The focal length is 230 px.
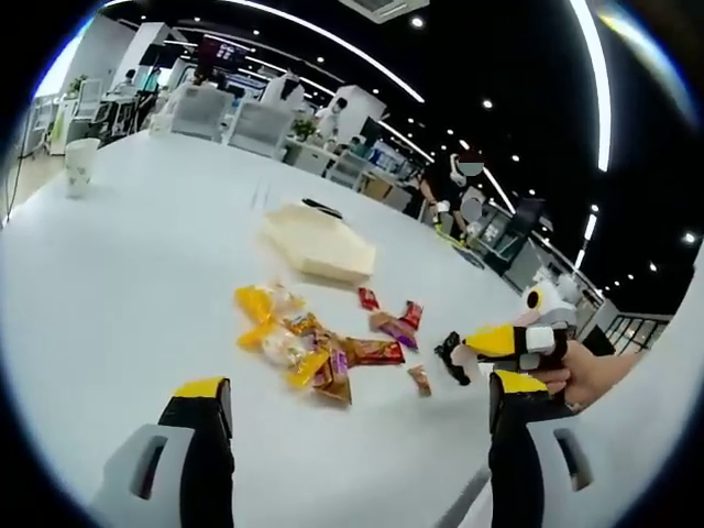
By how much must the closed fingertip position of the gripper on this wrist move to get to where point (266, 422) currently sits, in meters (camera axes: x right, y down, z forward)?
(-0.064, 0.063, 0.012)

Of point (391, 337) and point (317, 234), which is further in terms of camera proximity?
point (317, 234)

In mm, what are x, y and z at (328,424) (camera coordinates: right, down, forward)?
(-23, 127, 161)

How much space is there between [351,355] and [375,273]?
239mm

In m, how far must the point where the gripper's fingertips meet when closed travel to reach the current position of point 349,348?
0.117

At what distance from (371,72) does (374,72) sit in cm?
8.8

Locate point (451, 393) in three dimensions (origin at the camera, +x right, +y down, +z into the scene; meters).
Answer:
(0.127, 0.165, 0.263)

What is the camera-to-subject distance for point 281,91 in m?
1.604

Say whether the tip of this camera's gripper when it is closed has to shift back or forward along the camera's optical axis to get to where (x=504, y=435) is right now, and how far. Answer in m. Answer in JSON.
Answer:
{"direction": "back", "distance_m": 0.067}

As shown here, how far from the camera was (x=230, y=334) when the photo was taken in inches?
7.19

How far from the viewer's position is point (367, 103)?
441.6 cm

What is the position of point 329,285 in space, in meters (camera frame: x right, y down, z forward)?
(-0.039, 0.023, 0.335)

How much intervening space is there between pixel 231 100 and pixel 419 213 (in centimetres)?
173.2

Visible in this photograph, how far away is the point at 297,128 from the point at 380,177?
217.6 cm

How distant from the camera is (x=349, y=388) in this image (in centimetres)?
18.8

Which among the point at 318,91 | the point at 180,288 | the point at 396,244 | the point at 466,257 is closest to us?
the point at 180,288

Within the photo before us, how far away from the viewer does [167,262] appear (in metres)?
0.196

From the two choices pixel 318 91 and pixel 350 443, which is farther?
pixel 318 91

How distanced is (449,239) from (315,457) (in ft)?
5.323

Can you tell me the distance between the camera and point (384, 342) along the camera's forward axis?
26.7 centimetres

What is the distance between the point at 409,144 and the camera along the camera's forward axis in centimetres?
497.1

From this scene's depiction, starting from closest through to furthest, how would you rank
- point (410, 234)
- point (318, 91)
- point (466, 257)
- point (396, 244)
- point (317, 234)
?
point (317, 234) < point (396, 244) < point (410, 234) < point (466, 257) < point (318, 91)

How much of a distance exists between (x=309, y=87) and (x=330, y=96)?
2.041ft

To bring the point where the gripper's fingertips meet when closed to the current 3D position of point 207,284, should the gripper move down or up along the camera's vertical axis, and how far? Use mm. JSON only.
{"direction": "up", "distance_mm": 35}

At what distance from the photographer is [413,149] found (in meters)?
5.001

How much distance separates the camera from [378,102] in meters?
4.461

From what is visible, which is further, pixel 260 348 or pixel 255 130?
pixel 255 130
